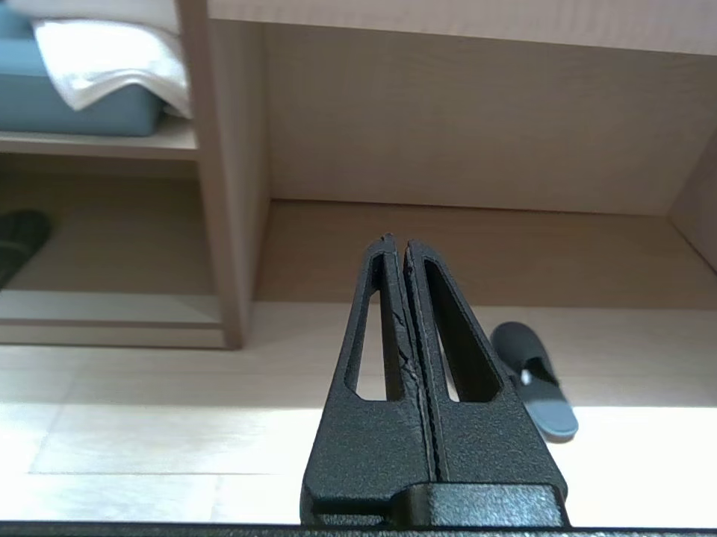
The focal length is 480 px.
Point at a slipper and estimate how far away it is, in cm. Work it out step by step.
Position in the image: (515, 341)
Endpoints: (506, 323), (566, 440)
Apparent span = √((566 - 506)² + (440 - 323)²) = 131 px
Actual span ≈ 25.7 cm
Depth = focal length × actual span / apparent span = 480 × 25.7 / 131 = 94.2 cm
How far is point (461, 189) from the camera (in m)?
1.345
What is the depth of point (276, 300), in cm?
105.9
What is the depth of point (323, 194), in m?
1.340
